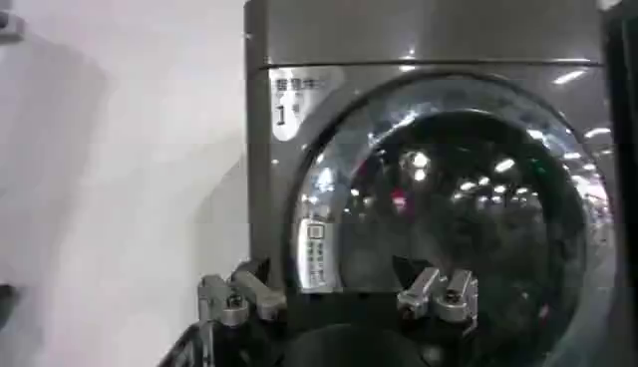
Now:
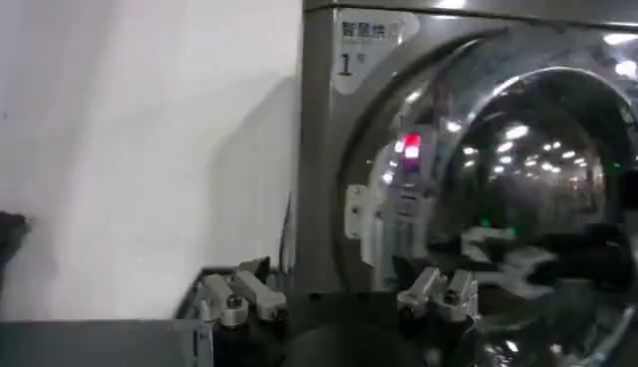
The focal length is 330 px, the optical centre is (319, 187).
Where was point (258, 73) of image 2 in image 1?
[237, 130]
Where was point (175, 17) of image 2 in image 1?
[160, 88]
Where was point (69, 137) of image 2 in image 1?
[60, 203]
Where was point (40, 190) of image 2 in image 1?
[30, 258]
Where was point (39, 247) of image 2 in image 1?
[26, 316]
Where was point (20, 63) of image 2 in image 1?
[19, 140]
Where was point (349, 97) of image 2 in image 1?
[288, 143]
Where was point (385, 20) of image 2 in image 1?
[314, 74]
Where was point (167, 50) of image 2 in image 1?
[153, 117]
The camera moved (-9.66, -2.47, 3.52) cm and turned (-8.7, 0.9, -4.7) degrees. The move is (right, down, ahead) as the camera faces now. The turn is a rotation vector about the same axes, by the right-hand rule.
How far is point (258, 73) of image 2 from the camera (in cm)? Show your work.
Same point in image 1: (237, 130)
Lens distortion: small
Without the rotation = (237, 130) rotated by (8.7, -0.9, 4.7) degrees = (235, 69)
Disparity in x = 235 - 258 = -23 px
Pixels from centre = 235 - 319 = -84 px
Depth = (focal length × move right - pixels from centre × move ahead) / disparity = (330 × (-9.66) - (-84) × 3.52) / (-23) = (-3187.8 - (-295.68)) / (-23) = -2892.12 / (-23) = 125.7 cm
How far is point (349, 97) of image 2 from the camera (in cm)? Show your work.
Same point in image 1: (288, 143)
Lens distortion: small
Without the rotation = (288, 143) rotated by (8.7, -0.9, 4.7) degrees = (288, 88)
Disparity in x = 288 - 349 = -61 px
Pixels from centre = 288 - 319 = -31 px
Depth = (focal length × move right - pixels from centre × move ahead) / disparity = (330 × (-9.66) - (-31) × 3.52) / (-61) = (-3187.8 - (-109.12)) / (-61) = -3078.68 / (-61) = 50.5 cm
